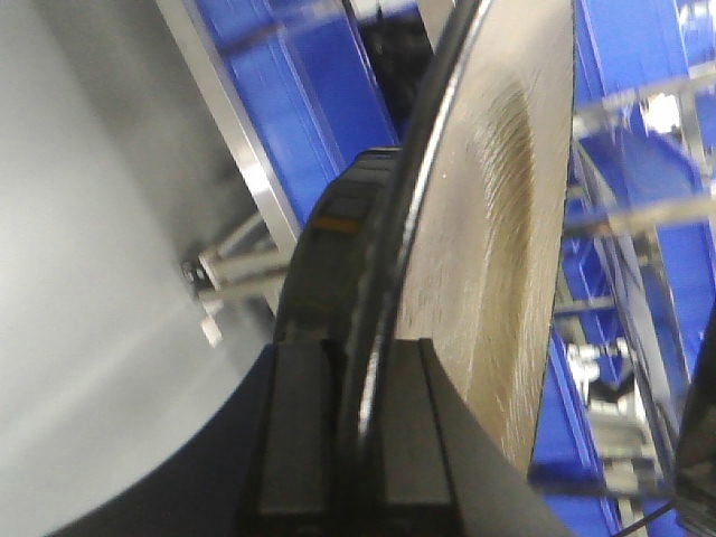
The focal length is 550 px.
[request] How far are the disk at [503, 224] and the surface at [527, 65] from each other in cm? Digits only.
[reply] 6.1
[request] What's the z-distance of the disk at [503, 224] from the camera in cm? Digits only.
[reply] 21.6
[request] So how far away from us is the surface at [527, 65] in this picture in cm? Digits only.
[reply] 18.2
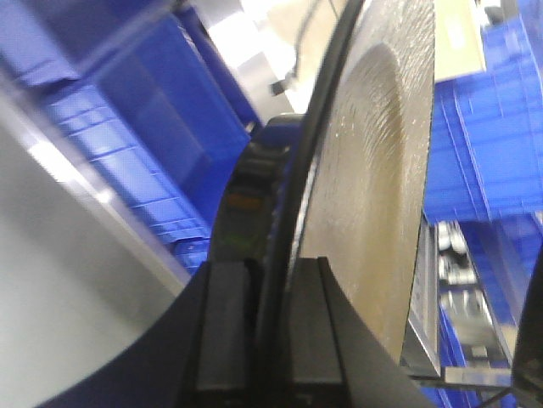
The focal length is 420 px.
[request] How far are the disk at [373, 188] and the surface at [28, 395] from each other in cm? Digits only.
[reply] 109.9
[request] What's the z-distance of the surface at [161, 161] from the camera in cm? Digits only.
[reply] 90.8
[request] So how far away from us is the disk at [373, 188] in this picture in cm? Digits only.
[reply] 21.7
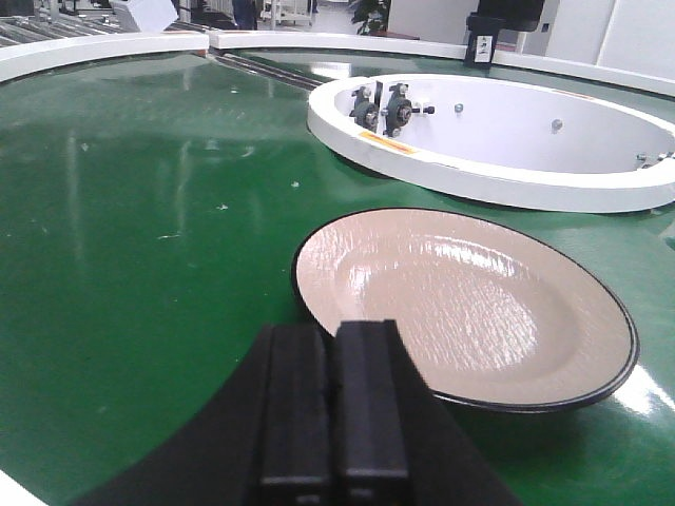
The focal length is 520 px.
[request] How far are the surface at [492, 334] and the green conveyor belt at [138, 211] from each other in cm? Digits only.
[reply] 33.2
[request] What's the z-distance of the green conveyor belt at [138, 211] from the camera in cm? Digits only.
[reply] 49.1
[request] So how far away from us is the surface at [283, 447] in this picture in cm? Digits only.
[reply] 8.2
